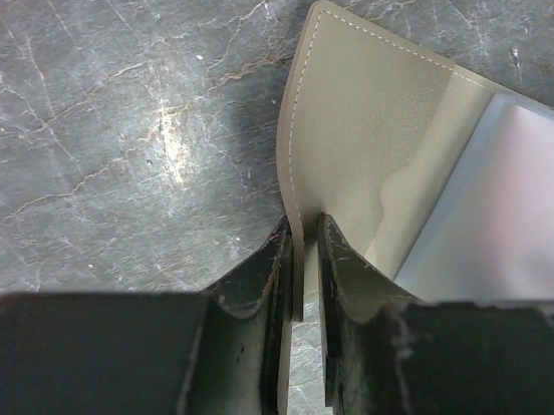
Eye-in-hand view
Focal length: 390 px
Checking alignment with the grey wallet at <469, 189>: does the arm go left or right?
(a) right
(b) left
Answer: a
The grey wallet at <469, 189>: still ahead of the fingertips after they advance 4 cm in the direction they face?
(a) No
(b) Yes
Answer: a
